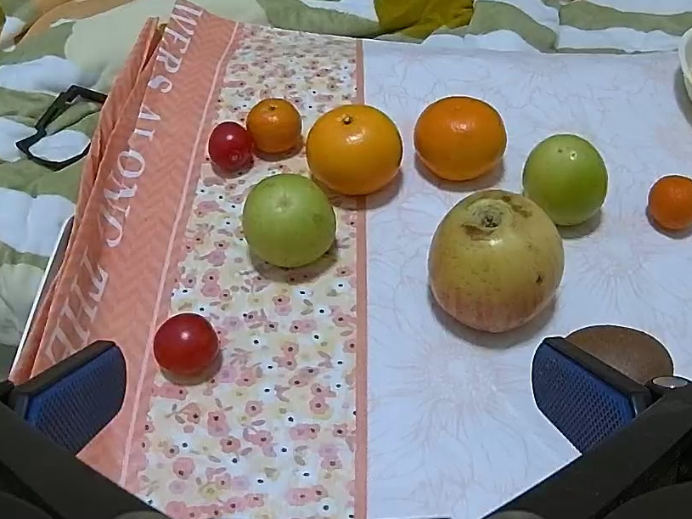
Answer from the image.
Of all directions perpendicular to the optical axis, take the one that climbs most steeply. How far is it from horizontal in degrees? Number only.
38

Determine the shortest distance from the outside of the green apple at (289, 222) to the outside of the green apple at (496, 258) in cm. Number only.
5.7

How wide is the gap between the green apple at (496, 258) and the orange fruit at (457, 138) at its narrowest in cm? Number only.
6.4

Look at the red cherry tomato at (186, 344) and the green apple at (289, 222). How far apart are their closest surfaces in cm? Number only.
5.0

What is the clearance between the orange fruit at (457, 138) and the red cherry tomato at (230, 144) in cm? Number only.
10.6

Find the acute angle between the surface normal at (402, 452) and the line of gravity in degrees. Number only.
0

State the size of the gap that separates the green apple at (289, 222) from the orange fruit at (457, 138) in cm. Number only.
7.9

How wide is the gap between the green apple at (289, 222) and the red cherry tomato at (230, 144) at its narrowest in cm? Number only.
6.1

